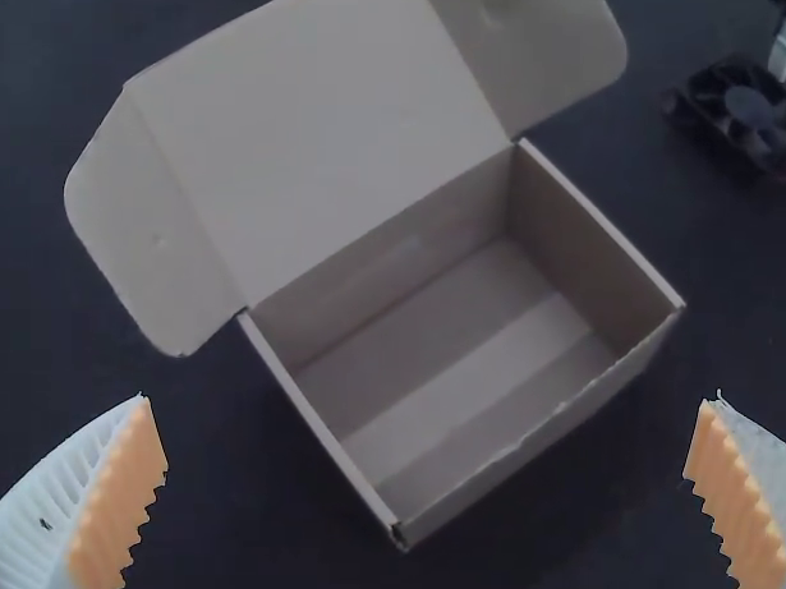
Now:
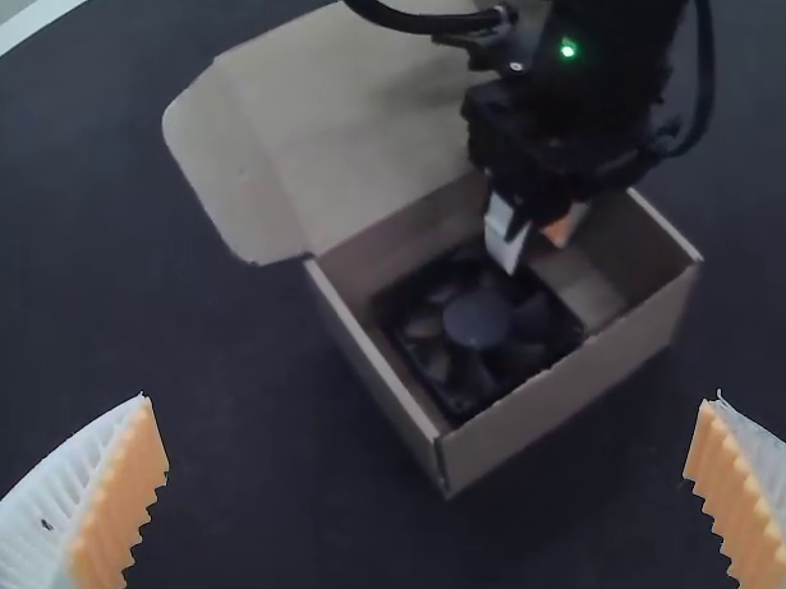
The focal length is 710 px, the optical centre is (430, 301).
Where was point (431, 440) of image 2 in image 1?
[389, 526]
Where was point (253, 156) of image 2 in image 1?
[172, 205]
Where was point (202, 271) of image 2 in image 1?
hidden
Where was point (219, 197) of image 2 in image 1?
[133, 280]
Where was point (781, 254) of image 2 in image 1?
[762, 264]
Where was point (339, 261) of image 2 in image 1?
[278, 308]
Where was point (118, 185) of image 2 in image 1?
[42, 197]
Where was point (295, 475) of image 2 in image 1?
[247, 531]
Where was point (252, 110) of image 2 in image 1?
[169, 144]
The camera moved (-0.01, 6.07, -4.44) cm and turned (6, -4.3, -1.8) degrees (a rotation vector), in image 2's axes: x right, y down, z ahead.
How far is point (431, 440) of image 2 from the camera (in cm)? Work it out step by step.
Same point in image 1: (389, 526)
Lens distortion: too large to triangulate
Estimated depth ≈ 31.6 cm
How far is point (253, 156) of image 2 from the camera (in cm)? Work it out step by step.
Same point in image 1: (172, 205)
Lens distortion: too large to triangulate
Estimated depth ≈ 35.2 cm
